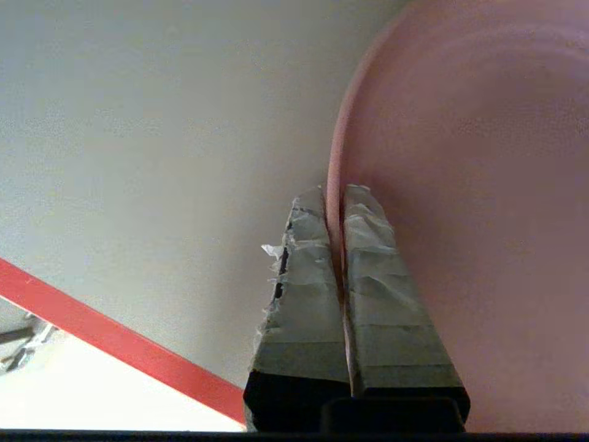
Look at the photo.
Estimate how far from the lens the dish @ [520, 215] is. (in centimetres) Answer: 17.4 centimetres
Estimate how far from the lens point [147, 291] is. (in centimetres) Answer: 11.7 centimetres
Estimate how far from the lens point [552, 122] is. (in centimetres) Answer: 17.5 centimetres
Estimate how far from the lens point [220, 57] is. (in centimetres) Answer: 12.8 centimetres
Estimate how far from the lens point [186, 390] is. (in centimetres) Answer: 11.7 centimetres
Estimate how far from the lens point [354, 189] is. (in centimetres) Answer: 13.3 centimetres
